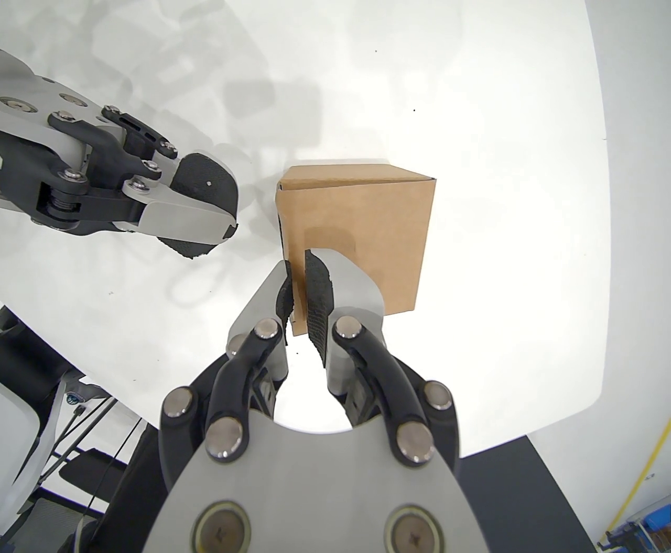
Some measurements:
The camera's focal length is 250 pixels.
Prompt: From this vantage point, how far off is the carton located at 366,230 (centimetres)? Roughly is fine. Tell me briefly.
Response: The carton located at 366,230 has a depth from the camera of 13 cm.

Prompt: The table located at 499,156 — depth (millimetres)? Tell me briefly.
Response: The table located at 499,156 lies at roughly 198 mm from the camera.

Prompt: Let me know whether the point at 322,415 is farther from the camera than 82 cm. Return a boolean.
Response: False

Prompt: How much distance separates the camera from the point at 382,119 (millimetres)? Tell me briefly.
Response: From where the picture was taken, the point at 382,119 is about 184 mm away.

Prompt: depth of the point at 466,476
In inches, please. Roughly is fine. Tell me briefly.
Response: The point at 466,476 sits 30 in from the camera.

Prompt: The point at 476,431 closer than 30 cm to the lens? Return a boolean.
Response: False

